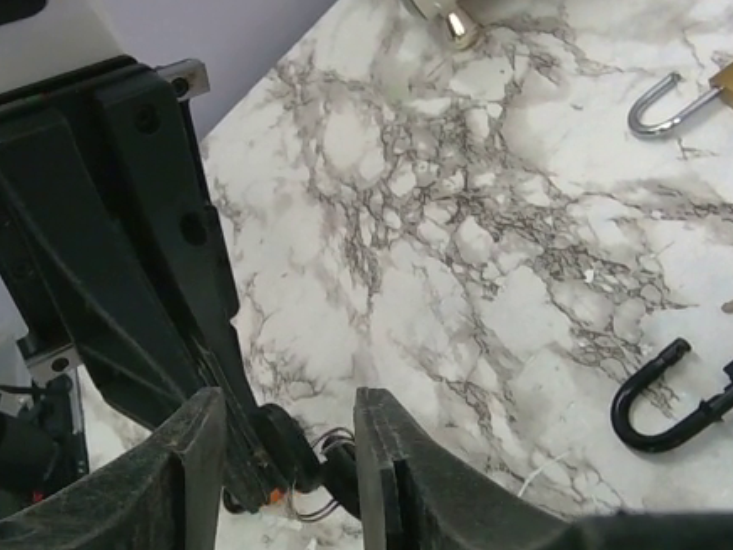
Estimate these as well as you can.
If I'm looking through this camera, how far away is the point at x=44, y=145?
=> 16.6 cm
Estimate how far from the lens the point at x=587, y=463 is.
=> 32.1 cm
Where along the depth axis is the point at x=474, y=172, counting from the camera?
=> 46.4 cm
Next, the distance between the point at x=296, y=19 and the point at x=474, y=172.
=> 36.7 cm
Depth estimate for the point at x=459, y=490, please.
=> 8.5 cm
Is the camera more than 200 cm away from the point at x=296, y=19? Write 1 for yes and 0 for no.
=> 0
